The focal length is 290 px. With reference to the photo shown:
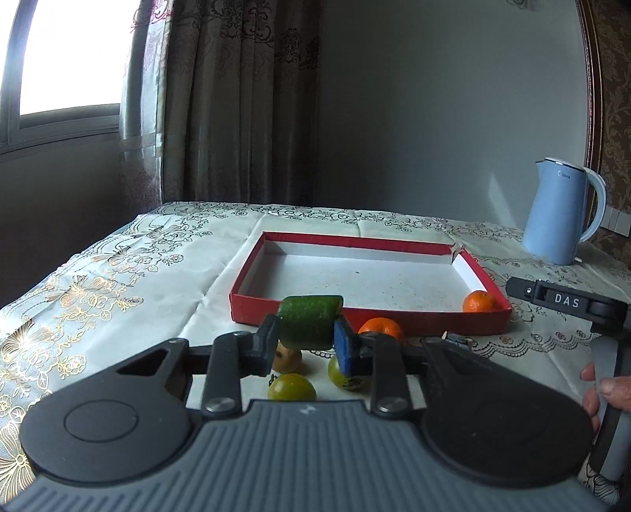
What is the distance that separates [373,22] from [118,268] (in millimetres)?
1403

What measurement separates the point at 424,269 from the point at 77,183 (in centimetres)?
87.7

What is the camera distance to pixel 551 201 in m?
0.478

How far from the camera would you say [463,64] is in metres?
0.921

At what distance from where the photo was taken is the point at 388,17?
1.002m

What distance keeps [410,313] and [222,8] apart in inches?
36.02

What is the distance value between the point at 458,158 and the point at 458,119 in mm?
167

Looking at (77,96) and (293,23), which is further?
(293,23)

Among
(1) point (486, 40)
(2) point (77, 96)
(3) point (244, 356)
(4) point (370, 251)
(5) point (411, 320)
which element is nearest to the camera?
(3) point (244, 356)

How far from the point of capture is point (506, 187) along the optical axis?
970 mm

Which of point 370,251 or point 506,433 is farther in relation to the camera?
point 370,251

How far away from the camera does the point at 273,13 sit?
805 millimetres

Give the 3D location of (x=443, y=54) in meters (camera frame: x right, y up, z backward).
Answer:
(0.579, 0.828, -0.950)

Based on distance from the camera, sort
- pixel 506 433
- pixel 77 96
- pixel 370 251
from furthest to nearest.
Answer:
pixel 77 96 → pixel 370 251 → pixel 506 433

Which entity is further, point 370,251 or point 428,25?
point 428,25

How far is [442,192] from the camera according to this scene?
1.135 meters

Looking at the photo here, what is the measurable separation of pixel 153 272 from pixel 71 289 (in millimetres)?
127

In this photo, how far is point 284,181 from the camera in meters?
1.304

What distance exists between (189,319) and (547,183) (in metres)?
0.728

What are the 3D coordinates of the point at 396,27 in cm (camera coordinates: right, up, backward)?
(40.2, 100.4, -100.7)

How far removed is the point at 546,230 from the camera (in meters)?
0.496

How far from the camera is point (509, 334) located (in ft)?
0.916

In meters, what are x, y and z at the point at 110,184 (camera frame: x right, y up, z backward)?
(-0.584, 0.192, -0.714)
